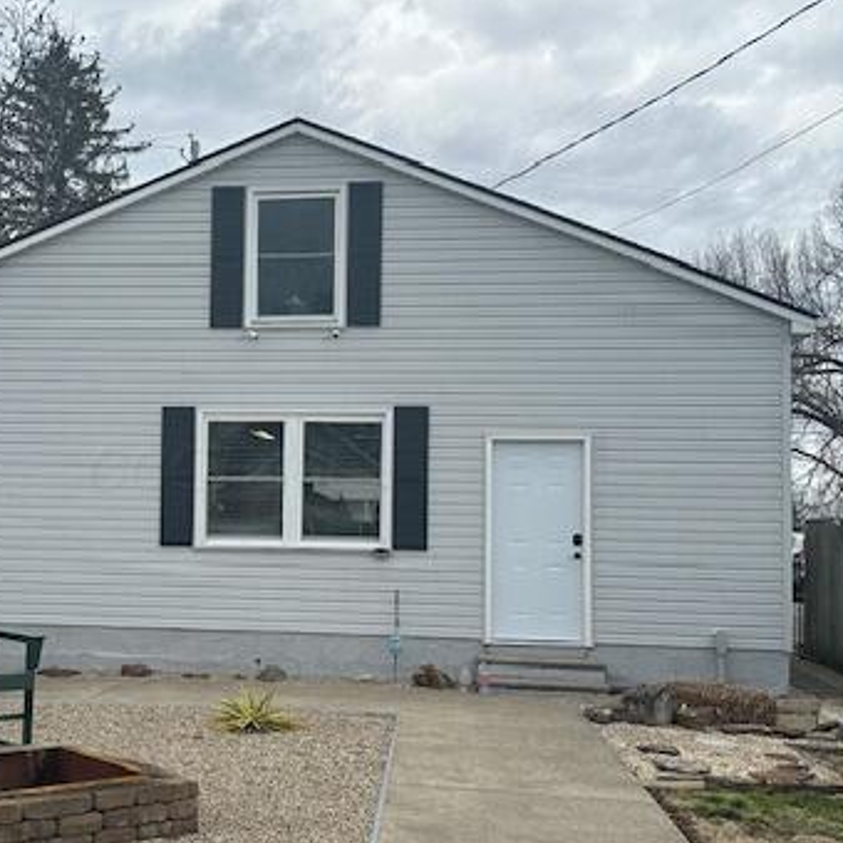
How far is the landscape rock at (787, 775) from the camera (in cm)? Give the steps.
Opposite edges: (750, 775), (815, 775)
Real size ≈ 35.1 cm
Size in the image = 815 - 750 = 65 px
Focal length ≈ 1260 px
Depth = focal length × real size / size in the image = 1260 × 35.1 / 65 = 680.4 cm
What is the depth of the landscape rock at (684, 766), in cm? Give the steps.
Opposite edges: (652, 761), (709, 772)
Real size ≈ 32.4 cm
Size in the image = √((709 - 652)² + (772 - 761)²) = 58 px
Depth = focal length × real size / size in the image = 1260 × 32.4 / 58 = 703.9 cm
